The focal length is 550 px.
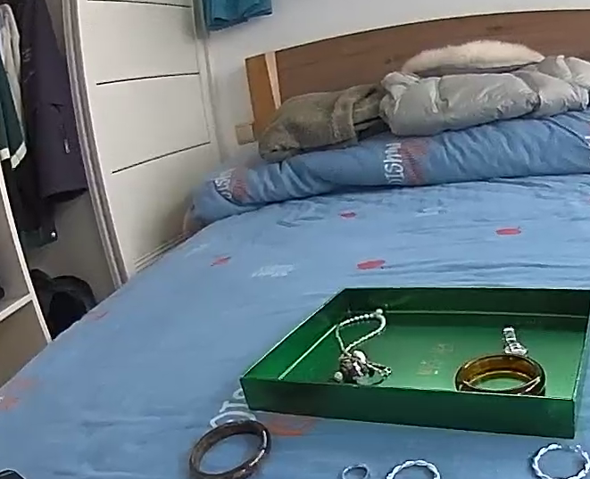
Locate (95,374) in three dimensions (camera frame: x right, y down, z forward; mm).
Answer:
(-290, 166, 730)

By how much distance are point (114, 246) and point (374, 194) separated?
84.5cm

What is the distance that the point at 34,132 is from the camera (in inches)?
60.01

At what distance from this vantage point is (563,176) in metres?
1.338

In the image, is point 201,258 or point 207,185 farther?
point 207,185

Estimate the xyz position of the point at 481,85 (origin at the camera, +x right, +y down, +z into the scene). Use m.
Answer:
(0.474, -0.442, 1.419)

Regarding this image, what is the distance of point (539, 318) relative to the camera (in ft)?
1.758

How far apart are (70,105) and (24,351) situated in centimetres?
73.9

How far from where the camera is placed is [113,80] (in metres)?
1.751

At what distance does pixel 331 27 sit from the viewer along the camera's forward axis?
201.6 cm

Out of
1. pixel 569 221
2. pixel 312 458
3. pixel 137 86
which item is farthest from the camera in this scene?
pixel 137 86

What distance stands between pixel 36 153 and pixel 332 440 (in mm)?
1451

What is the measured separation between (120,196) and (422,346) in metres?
1.436

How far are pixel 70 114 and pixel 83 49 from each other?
209 mm

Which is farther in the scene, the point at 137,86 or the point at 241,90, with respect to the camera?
the point at 241,90

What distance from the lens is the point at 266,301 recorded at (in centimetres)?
80.1

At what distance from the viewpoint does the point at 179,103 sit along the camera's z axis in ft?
6.896

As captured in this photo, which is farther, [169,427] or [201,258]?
[201,258]

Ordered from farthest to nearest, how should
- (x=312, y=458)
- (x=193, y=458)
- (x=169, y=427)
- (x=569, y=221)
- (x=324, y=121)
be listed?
1. (x=324, y=121)
2. (x=569, y=221)
3. (x=169, y=427)
4. (x=193, y=458)
5. (x=312, y=458)

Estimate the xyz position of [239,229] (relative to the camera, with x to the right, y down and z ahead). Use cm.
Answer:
(-14.4, -2.9, 143.5)

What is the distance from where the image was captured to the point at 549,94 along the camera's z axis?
1350 mm

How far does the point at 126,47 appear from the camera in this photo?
5.946 ft

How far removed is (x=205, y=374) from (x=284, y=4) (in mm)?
1809
